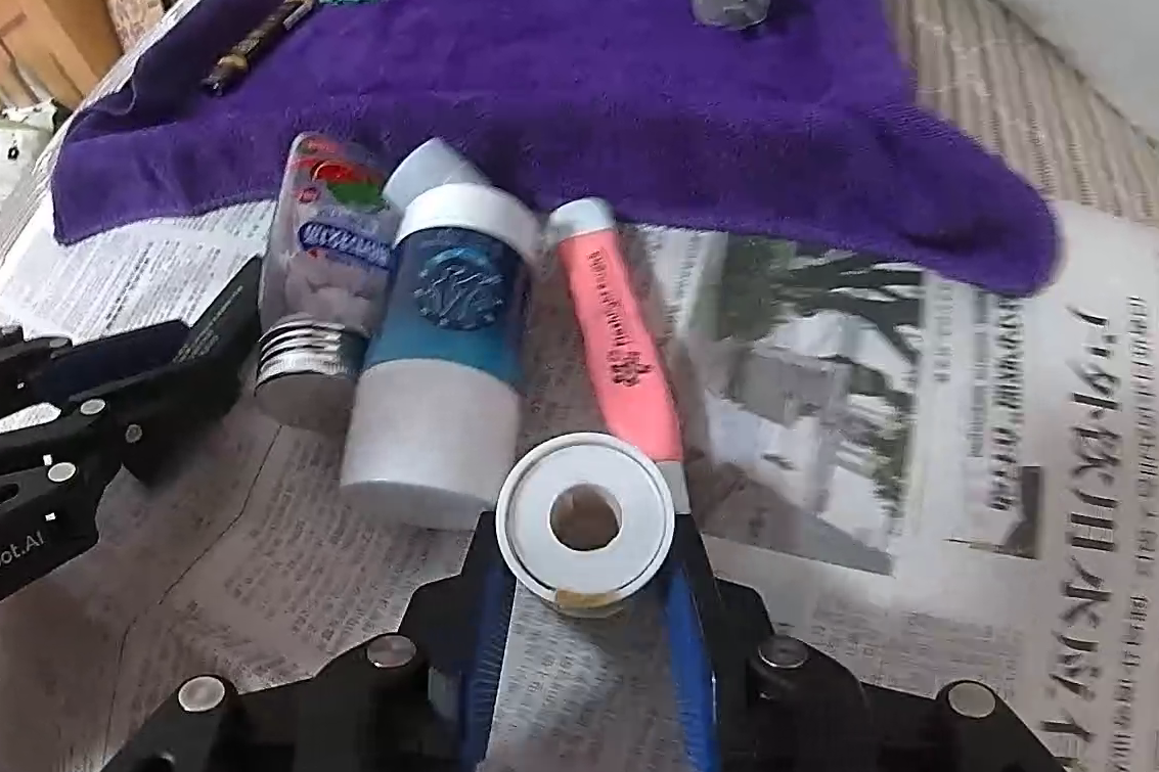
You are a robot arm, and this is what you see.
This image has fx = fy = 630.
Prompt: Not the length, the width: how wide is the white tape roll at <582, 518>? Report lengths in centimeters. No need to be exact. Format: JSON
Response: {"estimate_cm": 3}

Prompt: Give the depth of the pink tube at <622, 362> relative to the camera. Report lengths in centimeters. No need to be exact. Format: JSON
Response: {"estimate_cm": 14}

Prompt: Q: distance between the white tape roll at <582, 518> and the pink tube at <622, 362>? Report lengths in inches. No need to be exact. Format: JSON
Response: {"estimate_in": 2}

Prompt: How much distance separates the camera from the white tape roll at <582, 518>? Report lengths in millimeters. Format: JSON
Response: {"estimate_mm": 107}

